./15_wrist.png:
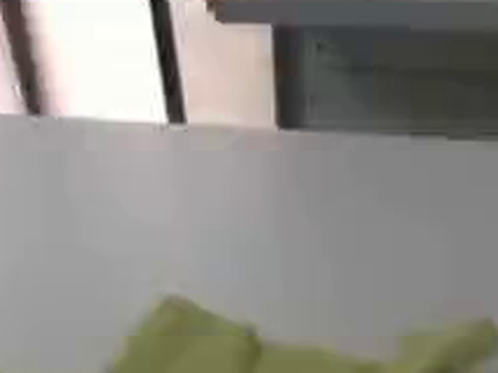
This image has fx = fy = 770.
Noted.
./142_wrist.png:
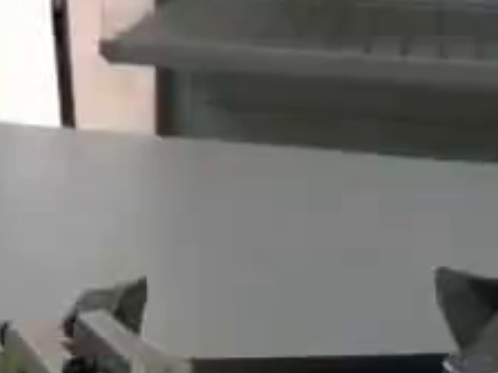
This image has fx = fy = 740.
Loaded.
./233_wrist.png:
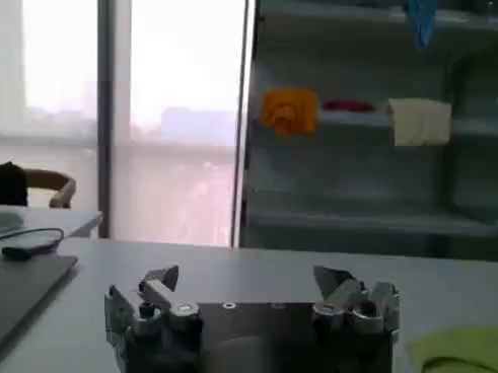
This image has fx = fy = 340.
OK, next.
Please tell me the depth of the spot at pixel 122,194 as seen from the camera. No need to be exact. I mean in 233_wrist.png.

It's 1.74 metres away.

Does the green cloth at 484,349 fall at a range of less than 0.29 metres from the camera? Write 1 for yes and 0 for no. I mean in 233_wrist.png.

0

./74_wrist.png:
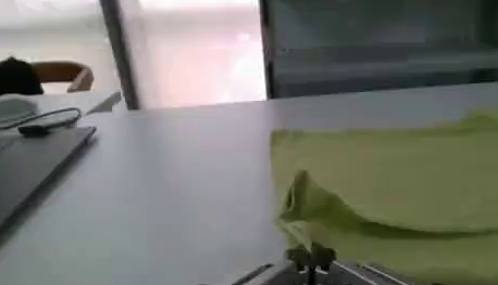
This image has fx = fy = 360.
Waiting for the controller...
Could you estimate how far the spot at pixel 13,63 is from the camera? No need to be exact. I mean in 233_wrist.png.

1.62 metres from the camera.

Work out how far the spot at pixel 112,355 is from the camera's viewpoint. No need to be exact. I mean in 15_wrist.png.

Around 0.26 metres.

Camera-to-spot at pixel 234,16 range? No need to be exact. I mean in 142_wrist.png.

Looks like 1.31 metres.

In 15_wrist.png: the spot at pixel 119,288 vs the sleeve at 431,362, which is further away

Farther: the spot at pixel 119,288

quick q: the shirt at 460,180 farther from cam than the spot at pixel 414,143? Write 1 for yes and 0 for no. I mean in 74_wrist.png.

0

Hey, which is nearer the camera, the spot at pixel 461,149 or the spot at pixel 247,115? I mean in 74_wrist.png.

Closer: the spot at pixel 461,149

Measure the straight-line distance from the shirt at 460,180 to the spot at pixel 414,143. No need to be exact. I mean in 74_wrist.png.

About 0.09 metres, straight-line.

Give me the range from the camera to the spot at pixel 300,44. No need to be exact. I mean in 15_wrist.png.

About 1.34 metres from the camera.

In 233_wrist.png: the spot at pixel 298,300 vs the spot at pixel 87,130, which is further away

I'd go with the spot at pixel 87,130.

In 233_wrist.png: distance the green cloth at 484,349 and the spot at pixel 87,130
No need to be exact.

The distance is about 1.78 metres.

